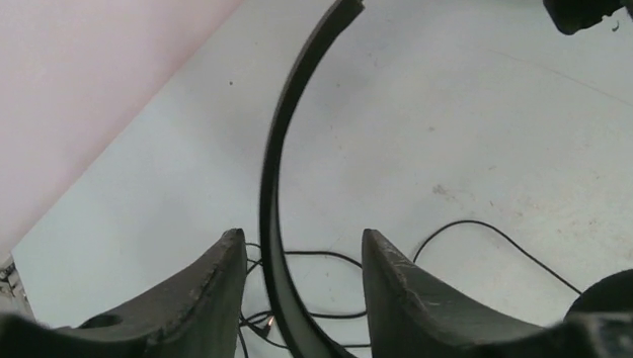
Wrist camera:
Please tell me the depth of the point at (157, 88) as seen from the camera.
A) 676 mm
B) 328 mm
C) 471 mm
A
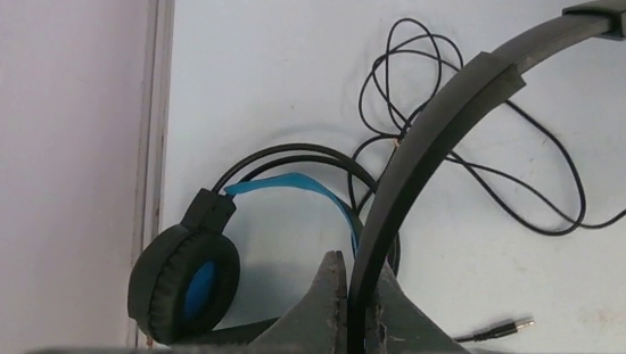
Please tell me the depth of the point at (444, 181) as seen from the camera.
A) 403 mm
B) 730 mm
A
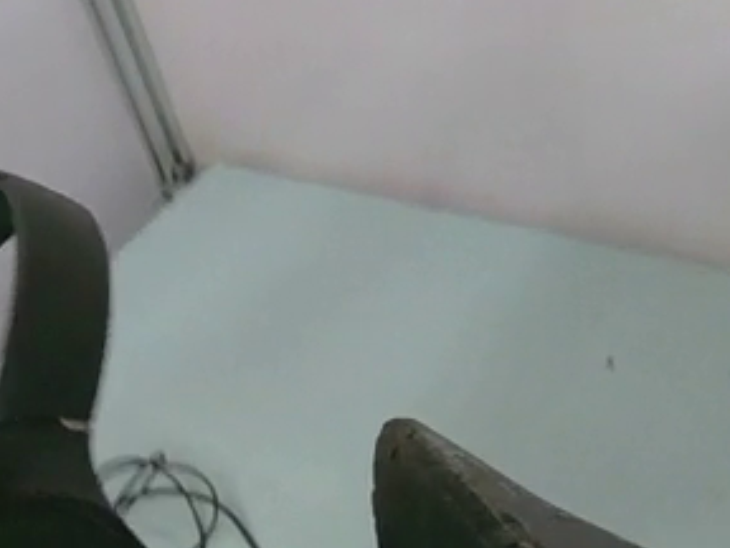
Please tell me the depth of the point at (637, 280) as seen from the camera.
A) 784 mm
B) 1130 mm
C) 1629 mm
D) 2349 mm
A
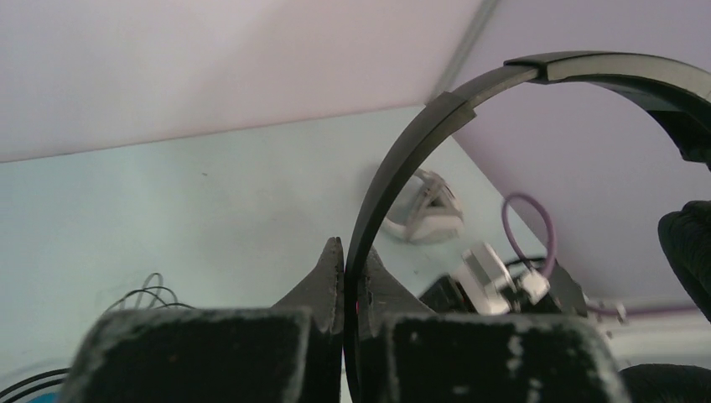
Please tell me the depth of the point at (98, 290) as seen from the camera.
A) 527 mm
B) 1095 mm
A
